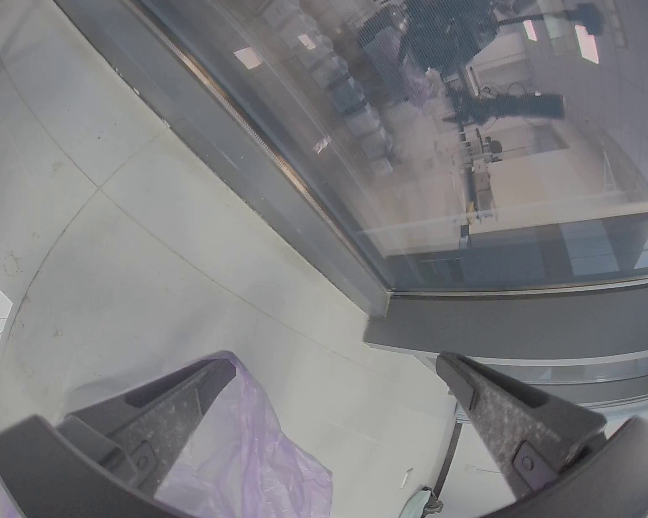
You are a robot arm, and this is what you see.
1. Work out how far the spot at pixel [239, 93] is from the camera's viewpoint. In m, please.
0.287 m.
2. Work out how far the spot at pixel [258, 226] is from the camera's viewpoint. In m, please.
0.389 m.
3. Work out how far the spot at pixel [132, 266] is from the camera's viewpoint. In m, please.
0.235 m.
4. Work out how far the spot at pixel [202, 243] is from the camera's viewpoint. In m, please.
0.312 m.
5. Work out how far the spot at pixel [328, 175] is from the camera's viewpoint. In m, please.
0.378 m.
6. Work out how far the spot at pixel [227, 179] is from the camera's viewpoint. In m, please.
0.333 m.
